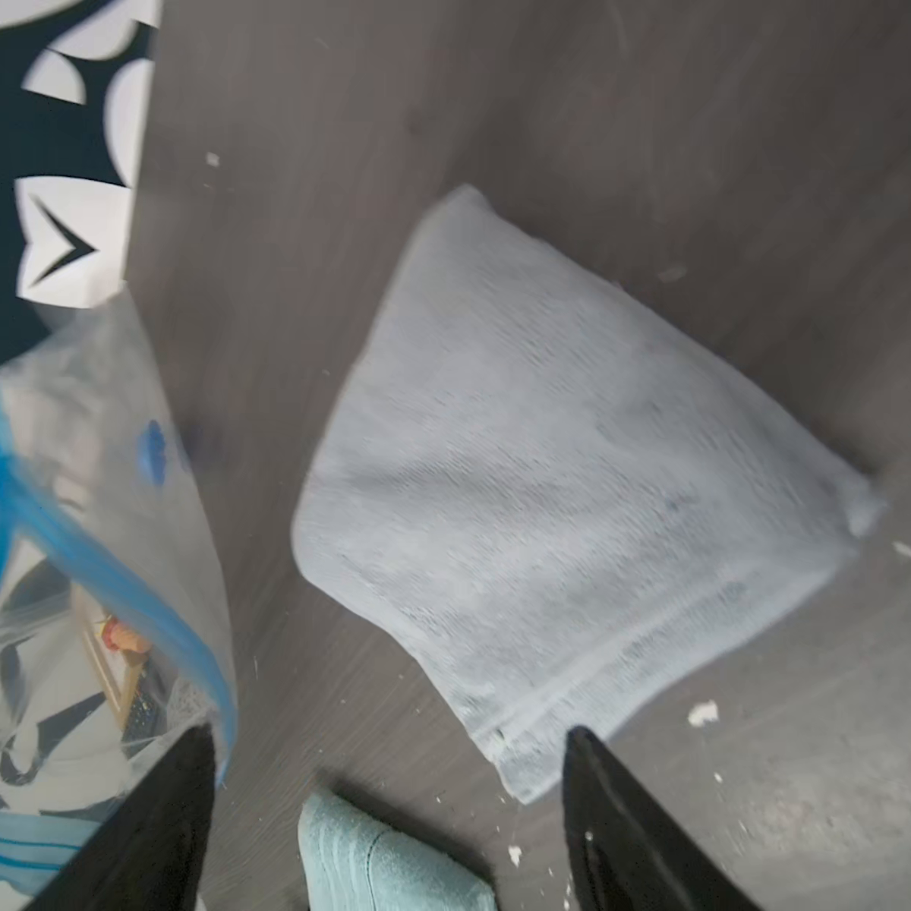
In gripper-forward terms, how far away is the towel at (571, 507) from the tips?
(a) 92 mm
(b) 164 mm
Answer: a
Which way, and how far, should the hand shift sideways to be centered on the towel at (571, 507)?
(a) left: 61 mm
(b) right: 61 mm
Answer: b
